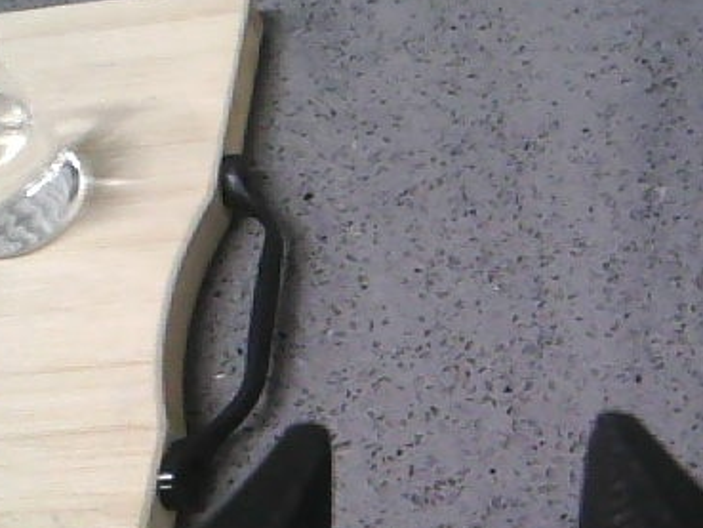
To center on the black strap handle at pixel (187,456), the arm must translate left.
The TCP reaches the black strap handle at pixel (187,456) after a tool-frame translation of 7.0 cm left, 6.4 cm down and 10.2 cm forward.
